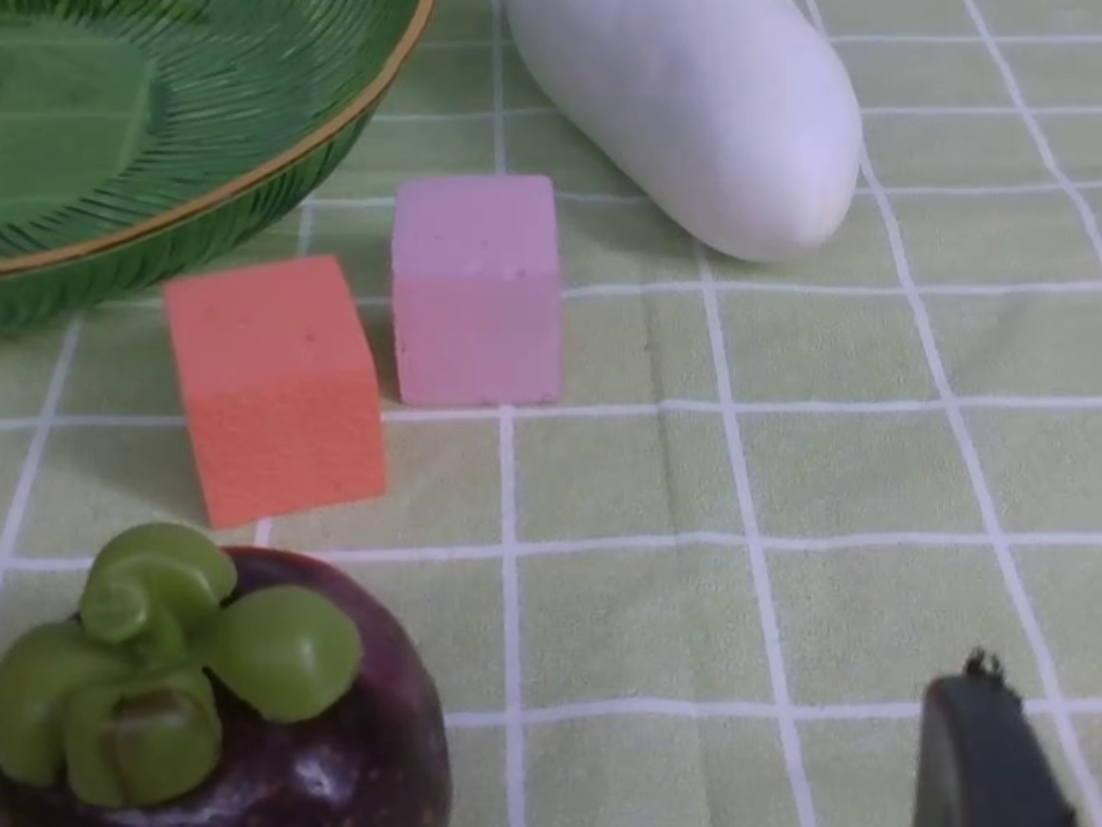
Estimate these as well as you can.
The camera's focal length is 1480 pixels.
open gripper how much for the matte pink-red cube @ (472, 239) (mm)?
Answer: I'd estimate 34 mm.
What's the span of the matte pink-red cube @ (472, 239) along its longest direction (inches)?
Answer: 1.9 in or so.
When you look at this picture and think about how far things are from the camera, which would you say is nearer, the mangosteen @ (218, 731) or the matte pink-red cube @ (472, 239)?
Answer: That would be the mangosteen.
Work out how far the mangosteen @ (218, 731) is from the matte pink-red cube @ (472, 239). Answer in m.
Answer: approx 0.134 m
